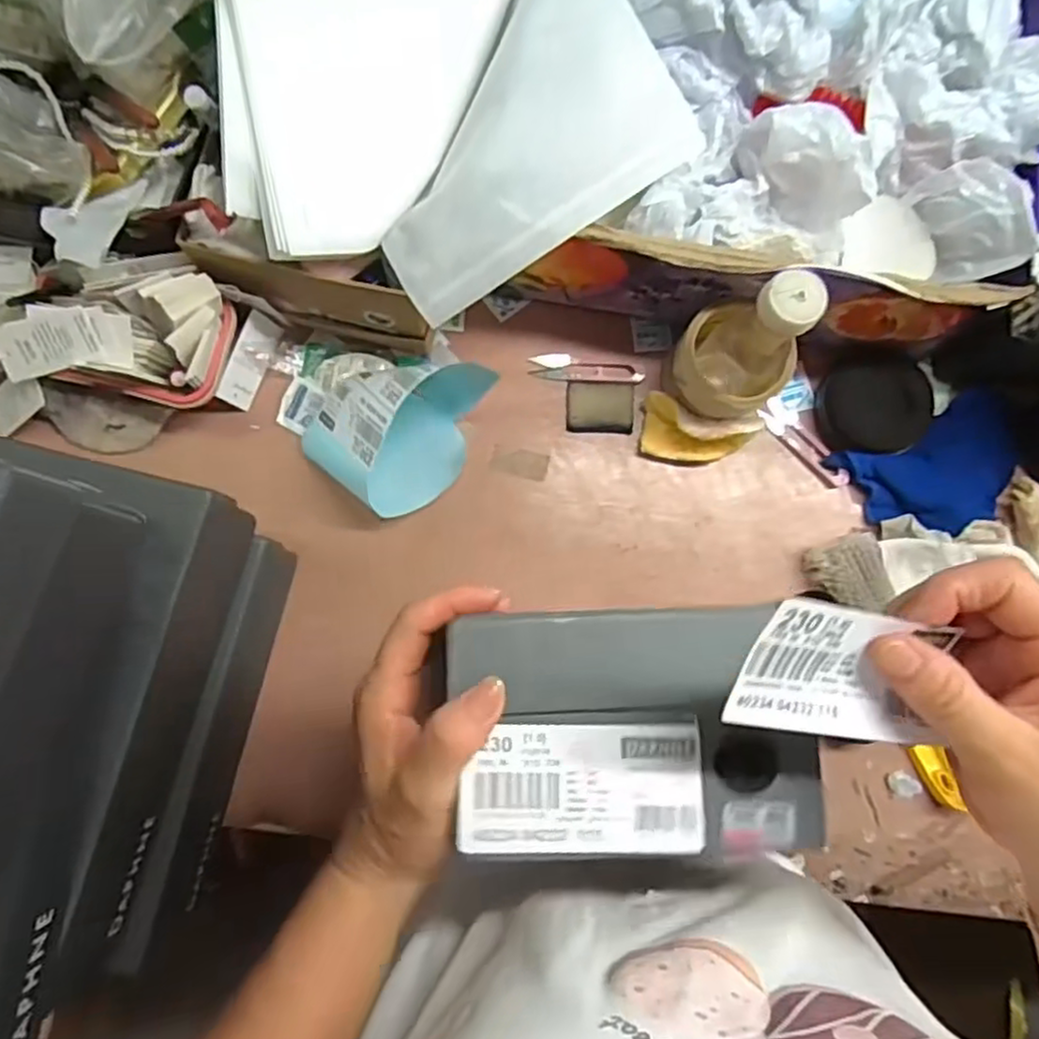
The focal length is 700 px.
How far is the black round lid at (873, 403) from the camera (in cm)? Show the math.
Edge pixels: (813, 403), (934, 403)
Real span ≈ 10.4 cm
Span in the image = 934 - 813 = 121 px
Depth = focal length * real span / span in the image = 700 * 10.4 / 121 = 60.2 cm
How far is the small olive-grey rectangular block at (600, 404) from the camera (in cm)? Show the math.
Edge pixels: (565, 408), (634, 408)
Real span ≈ 6.1 cm
Span in the image = 634 - 565 = 69 px
Depth = focal length * real span / span in the image = 700 * 6.1 / 69 = 61.9 cm
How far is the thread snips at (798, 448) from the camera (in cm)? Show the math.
Edge pixels: (765, 405), (845, 485)
Real span ≈ 10.0 cm
Span in the image = sqrt((845 - 765)^2 + (485 - 405)^2) = 113 px
Depth = focal length * real span / span in the image = 700 * 10.0 / 113 = 61.9 cm
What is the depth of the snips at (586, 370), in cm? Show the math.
Edge pixels: (528, 362), (643, 380)
Real span ≈ 10.3 cm
Span in the image = sqrt((643 - 528)^2 + (380 - 362)^2) = 116 px
Depth = focal length * real span / span in the image = 700 * 10.3 / 116 = 62.2 cm
